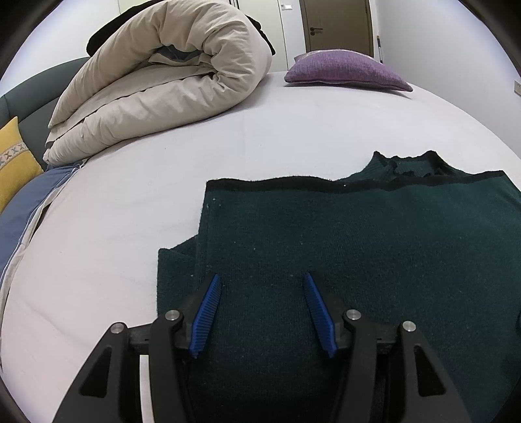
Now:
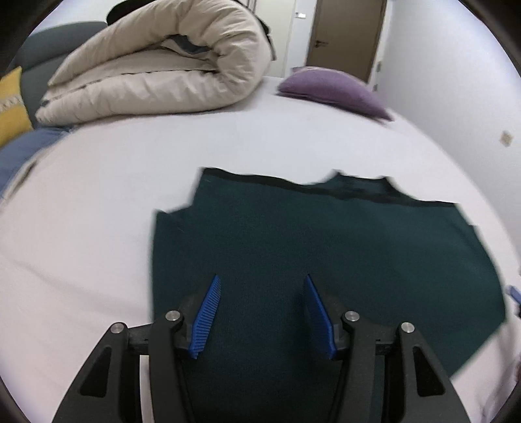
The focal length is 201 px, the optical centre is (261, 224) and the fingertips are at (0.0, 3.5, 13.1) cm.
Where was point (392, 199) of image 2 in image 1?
[443, 178]
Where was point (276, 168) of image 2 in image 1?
[302, 163]
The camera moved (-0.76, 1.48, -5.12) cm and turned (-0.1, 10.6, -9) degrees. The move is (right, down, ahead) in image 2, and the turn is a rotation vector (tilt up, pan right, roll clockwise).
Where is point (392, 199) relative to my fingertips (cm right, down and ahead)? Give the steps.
Same point in image 1: (443, 178)
Lens distortion: too large to triangulate
Depth ≈ 23.9 cm
Right of the camera ≈ 18.6 cm
Down from the camera ≈ -3.5 cm
Offset = (right, down, depth) − fingertips = (18.6, -3.5, 23.9) − (0.0, 3.5, 13.1) = (18.6, -7.0, 10.8) cm
Would closing now pinch that exact spot? no
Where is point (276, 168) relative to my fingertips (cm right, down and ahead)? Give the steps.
Same point in image 1: (302, 163)
Lens distortion: small
Corrected for the turn = (302, 163) rotated by (0.1, -10.6, 9) degrees = (273, 168)
Shift in x = 273 − 276 = -3 px, too small to triangulate
Depth ≈ 28.0 cm
Right of the camera ≈ 2.2 cm
Down from the camera ≈ -8.0 cm
Offset = (right, down, depth) − fingertips = (2.2, -8.0, 28.0) − (0.0, 3.5, 13.1) = (2.2, -11.5, 14.9) cm
Would closing now pinch that exact spot? no
